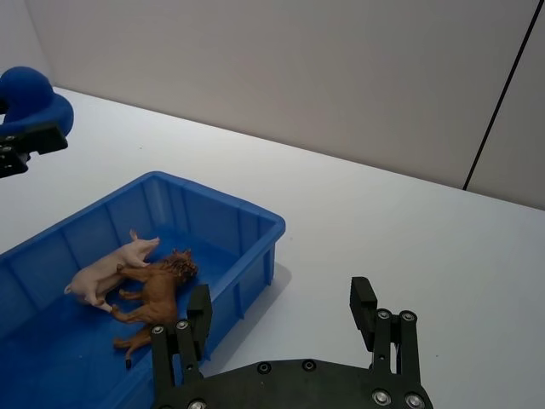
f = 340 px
Prompt: Okay, pixel 438,210 versus pixel 241,140: which one's closer to the camera?
Response: pixel 438,210

Prompt: How far does the camera sit from pixel 324,98?
Response: around 53.2 centimeters

Prompt: How far is pixel 470,72 from me, looking through this camera?
Response: around 41.7 centimeters

